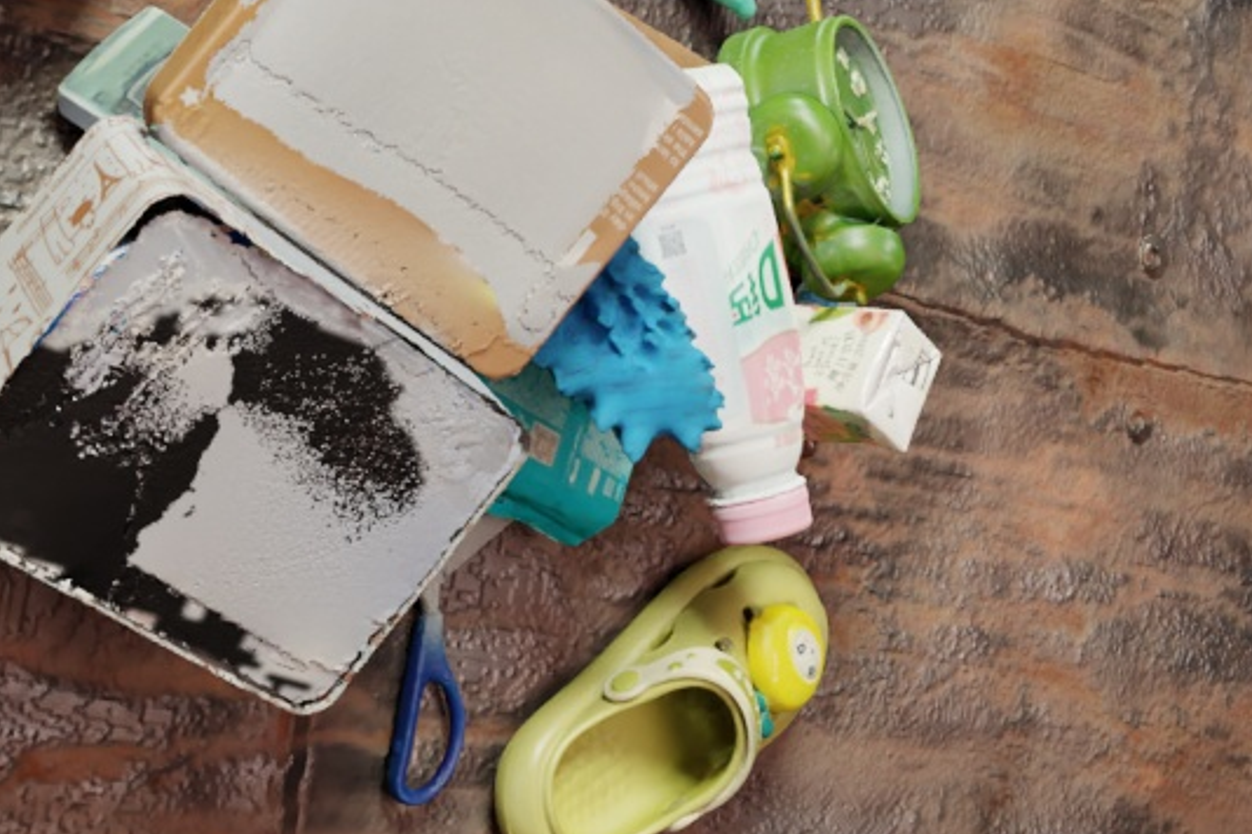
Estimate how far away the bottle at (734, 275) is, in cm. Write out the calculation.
Opposite edges: (688, 68), (807, 530)
True size ≈ 20.0 cm
Size in the image = sqrt((807 - 688)^2 + (530 - 68)^2) = 477 px
Focal length ≈ 2150 px
Distance from the camera = focal length * true size / size in the image = 2150 * 20.0 / 477 = 90.1 cm
